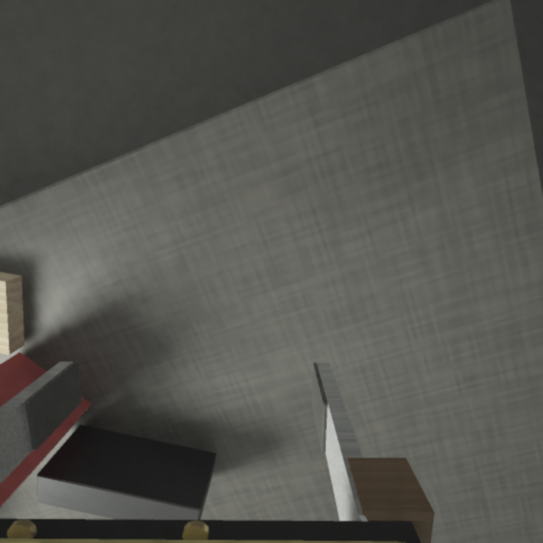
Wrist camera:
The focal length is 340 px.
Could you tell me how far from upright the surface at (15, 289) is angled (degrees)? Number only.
0
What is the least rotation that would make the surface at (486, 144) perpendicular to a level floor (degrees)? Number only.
90
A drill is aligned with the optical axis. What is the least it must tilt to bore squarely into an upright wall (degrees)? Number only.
74
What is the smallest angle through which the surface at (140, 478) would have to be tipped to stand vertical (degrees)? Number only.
0
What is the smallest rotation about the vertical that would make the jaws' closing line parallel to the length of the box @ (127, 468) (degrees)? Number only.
11
